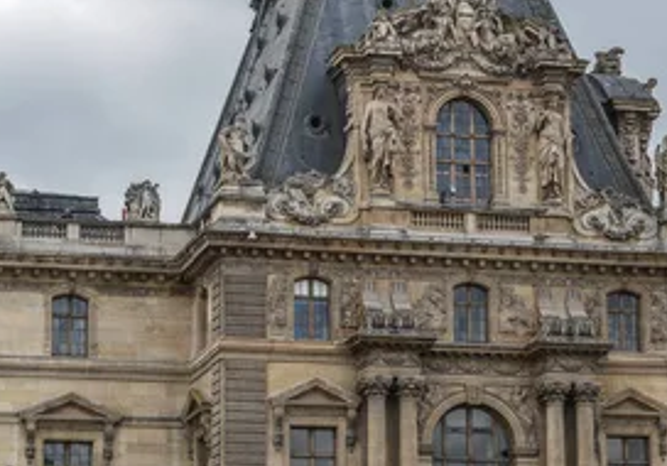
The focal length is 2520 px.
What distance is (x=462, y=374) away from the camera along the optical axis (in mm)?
68127

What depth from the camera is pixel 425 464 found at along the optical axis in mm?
67354

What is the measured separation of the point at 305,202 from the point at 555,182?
23.4 feet

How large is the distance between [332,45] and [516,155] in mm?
6628

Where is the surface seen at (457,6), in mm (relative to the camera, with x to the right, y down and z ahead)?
(3423, -6273, 69857)

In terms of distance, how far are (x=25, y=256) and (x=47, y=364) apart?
9.91 ft

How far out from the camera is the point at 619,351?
6968 centimetres

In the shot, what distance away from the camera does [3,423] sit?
68292 mm

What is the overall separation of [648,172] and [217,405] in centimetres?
1557

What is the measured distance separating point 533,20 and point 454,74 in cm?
309

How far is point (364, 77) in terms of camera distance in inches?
2726

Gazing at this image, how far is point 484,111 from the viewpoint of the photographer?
69.9 meters

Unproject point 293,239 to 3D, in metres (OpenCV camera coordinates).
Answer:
(-1.08, 0.16, 67.12)

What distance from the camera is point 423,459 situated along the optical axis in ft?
221

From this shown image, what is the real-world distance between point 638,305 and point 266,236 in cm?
1107

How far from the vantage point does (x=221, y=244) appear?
66.4 m

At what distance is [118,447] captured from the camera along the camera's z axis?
69189mm

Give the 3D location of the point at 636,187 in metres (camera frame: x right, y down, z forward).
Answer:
(8.68, -1.30, 72.57)
